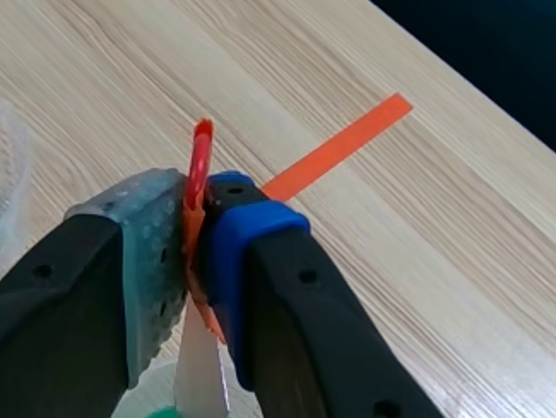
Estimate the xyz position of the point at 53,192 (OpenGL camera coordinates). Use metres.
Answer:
(-0.151, 0.011, -0.448)

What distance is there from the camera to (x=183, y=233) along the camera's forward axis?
124mm

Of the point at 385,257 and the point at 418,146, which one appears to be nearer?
the point at 385,257

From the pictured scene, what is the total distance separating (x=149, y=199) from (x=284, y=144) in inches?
15.58

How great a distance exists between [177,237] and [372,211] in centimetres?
37.5

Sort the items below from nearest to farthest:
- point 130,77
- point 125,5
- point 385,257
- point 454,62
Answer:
point 385,257 → point 130,77 → point 125,5 → point 454,62

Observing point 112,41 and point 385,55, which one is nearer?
point 112,41

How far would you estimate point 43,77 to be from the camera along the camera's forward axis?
0.493 m

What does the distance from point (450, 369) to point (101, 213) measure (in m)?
0.375

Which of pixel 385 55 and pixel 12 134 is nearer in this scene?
pixel 12 134

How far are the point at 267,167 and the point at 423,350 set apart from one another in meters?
0.167

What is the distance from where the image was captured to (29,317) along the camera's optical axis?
7.8 cm

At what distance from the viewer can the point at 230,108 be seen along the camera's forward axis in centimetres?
51.1

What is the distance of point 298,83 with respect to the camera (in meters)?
0.537

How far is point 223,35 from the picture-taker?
0.548m

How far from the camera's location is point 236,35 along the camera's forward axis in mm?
551

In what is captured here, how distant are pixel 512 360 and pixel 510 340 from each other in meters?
0.014

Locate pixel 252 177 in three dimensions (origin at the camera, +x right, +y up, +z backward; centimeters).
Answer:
(-1.9, 2.3, -48.4)

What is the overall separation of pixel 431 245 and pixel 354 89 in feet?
0.477

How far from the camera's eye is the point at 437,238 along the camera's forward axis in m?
0.486

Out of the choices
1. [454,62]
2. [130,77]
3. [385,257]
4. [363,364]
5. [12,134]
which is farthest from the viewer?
[454,62]

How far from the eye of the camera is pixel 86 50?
0.513 metres

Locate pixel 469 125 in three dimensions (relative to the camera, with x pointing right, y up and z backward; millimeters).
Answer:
(155, 68, -547)
